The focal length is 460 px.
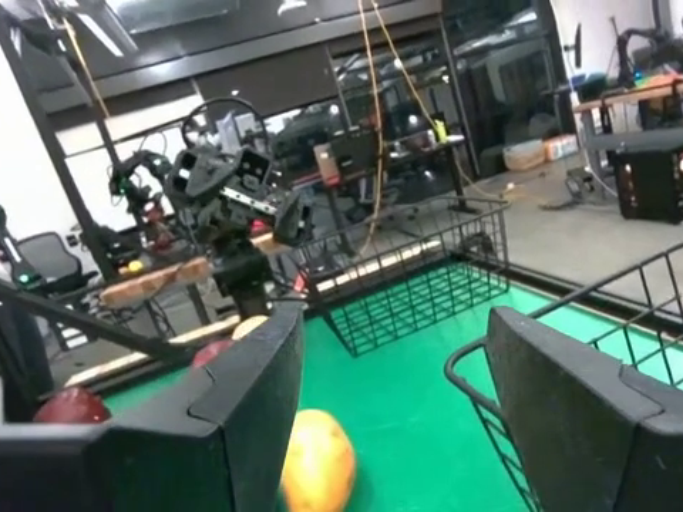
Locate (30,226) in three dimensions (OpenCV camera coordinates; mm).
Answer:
(-2306, -218, 3538)

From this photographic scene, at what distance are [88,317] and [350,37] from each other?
4234mm

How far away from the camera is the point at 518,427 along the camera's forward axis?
90 millimetres

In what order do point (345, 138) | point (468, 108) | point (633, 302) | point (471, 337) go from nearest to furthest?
point (633, 302)
point (471, 337)
point (345, 138)
point (468, 108)

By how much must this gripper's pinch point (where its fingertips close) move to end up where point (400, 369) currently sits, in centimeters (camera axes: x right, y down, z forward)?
(5.2, 11.0, 41.7)

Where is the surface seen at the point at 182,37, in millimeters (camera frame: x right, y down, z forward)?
(-1376, -1901, 4081)

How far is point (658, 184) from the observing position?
2.793m

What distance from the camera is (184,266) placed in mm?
1722

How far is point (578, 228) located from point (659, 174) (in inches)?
23.81

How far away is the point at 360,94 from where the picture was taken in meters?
4.416

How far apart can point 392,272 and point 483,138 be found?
14.191 ft

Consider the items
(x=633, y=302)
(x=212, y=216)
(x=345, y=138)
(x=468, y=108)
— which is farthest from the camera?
(x=468, y=108)

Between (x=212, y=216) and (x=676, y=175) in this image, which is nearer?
(x=212, y=216)

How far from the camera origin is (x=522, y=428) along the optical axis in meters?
0.089

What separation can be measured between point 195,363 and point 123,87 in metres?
4.157

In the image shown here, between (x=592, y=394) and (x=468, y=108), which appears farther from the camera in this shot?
(x=468, y=108)

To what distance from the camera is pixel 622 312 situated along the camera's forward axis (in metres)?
0.476

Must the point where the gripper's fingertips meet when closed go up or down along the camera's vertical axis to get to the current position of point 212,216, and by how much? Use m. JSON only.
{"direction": "up", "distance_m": 0.068}

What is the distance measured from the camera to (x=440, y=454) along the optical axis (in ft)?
1.225

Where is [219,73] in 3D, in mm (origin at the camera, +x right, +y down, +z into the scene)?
(-1075, -1623, 4158)

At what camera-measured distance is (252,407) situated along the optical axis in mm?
70

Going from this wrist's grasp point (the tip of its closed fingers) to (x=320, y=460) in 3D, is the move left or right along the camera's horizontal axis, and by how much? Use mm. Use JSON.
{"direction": "left", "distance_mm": 30}

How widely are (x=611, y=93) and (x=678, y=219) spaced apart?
1.135 meters

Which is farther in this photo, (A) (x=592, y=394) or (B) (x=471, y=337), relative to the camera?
(B) (x=471, y=337)

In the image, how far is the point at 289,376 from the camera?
0.091 m

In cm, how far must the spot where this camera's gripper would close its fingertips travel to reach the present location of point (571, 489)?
4.6

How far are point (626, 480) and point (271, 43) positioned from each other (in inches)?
182.20
